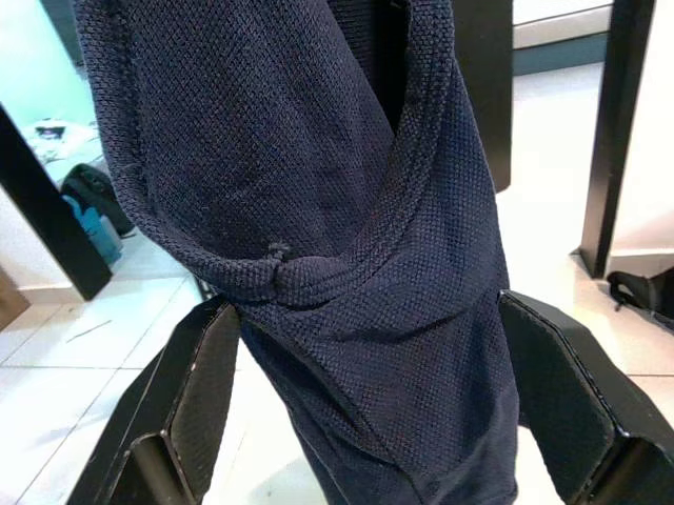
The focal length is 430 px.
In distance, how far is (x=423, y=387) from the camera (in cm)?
12.5

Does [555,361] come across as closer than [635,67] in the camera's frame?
Yes

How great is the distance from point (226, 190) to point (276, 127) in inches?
0.79

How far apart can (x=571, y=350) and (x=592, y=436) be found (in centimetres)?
1.6

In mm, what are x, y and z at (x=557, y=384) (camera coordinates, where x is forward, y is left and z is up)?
(84, -44, -28)

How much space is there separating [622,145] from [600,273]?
331mm

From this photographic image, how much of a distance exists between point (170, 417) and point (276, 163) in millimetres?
62

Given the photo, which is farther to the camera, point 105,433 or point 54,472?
point 54,472

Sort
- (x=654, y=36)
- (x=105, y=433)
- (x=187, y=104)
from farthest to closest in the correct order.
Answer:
(x=654, y=36) → (x=187, y=104) → (x=105, y=433)

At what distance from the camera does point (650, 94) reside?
98.5 cm

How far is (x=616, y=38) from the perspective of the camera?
1.026m

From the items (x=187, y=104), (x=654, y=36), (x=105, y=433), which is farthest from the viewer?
(x=654, y=36)

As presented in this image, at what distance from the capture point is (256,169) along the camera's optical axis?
4.12 inches

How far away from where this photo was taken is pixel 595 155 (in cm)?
111.8

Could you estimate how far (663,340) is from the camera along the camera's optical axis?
1.006m

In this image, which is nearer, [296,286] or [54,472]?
[296,286]

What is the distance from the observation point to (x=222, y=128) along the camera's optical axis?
0.101 metres

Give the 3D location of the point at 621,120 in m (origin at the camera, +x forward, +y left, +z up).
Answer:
(1.033, -0.702, 0.301)

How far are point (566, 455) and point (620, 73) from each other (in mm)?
1223

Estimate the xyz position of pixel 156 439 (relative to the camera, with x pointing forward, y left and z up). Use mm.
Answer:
(67, 29, -31)

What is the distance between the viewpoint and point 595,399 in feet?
0.238

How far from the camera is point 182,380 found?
0.076 meters

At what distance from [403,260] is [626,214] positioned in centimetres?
122.9
